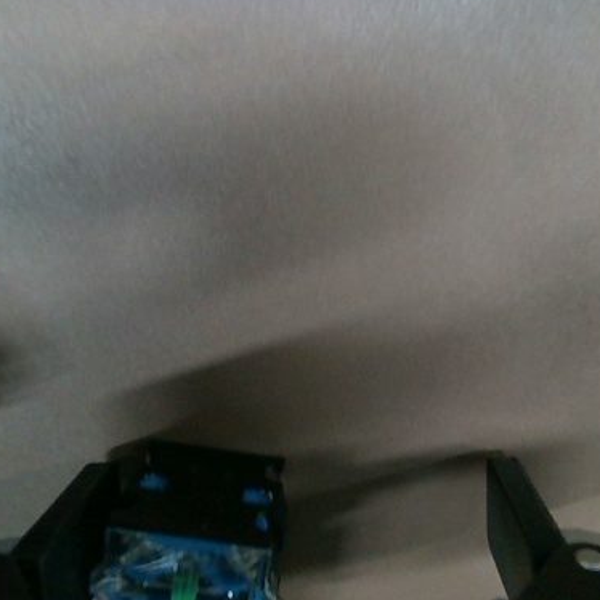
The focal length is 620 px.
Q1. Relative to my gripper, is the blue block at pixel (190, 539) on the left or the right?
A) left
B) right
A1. A)

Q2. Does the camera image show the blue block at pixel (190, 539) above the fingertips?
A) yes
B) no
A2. B)

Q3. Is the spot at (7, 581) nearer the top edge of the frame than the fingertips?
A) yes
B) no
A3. B)

